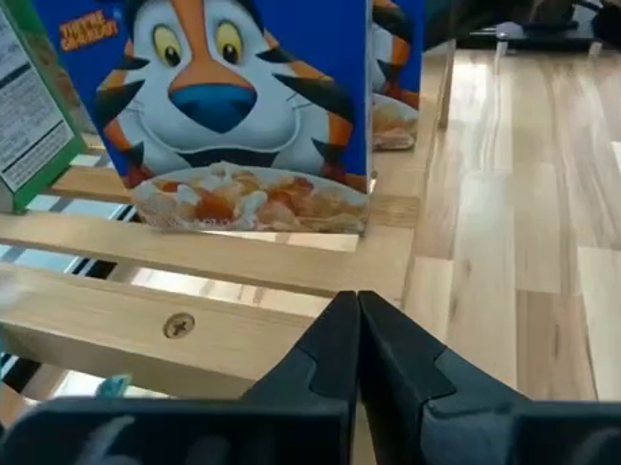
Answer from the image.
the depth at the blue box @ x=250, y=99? approx. 10 cm
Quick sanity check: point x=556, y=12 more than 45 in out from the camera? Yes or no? no
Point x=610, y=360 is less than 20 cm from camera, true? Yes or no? no
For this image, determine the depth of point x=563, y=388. approx. 25 cm
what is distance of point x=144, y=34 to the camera approx. 10 cm
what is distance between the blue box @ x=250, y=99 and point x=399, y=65 approx. 7 cm
